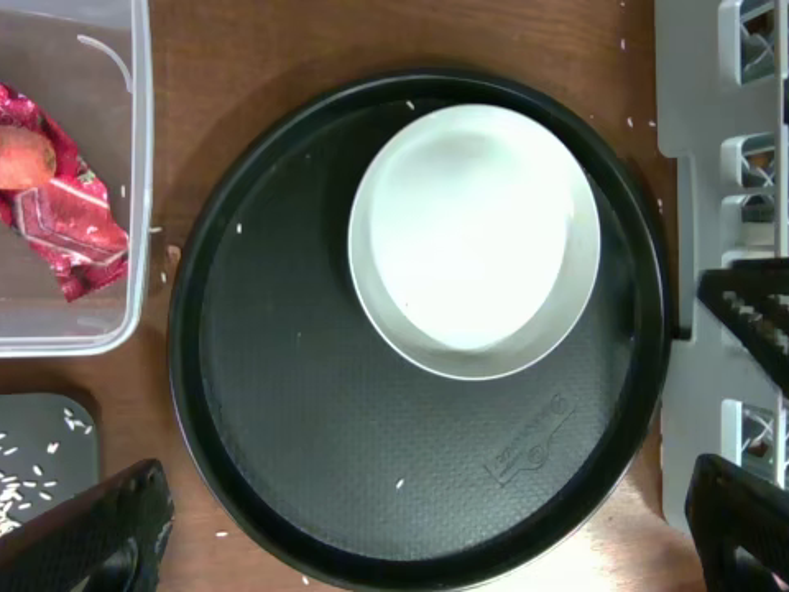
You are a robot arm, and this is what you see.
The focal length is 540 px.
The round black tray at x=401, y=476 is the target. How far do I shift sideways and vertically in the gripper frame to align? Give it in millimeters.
It's 22 millimeters to the left and 208 millimeters down.

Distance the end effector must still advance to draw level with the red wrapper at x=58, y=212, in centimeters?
21.2 centimeters ahead.

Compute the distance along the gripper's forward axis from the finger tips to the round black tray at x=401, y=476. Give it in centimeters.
21.3 centimeters from the fingertips.

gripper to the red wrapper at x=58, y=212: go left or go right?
Left, no doubt.

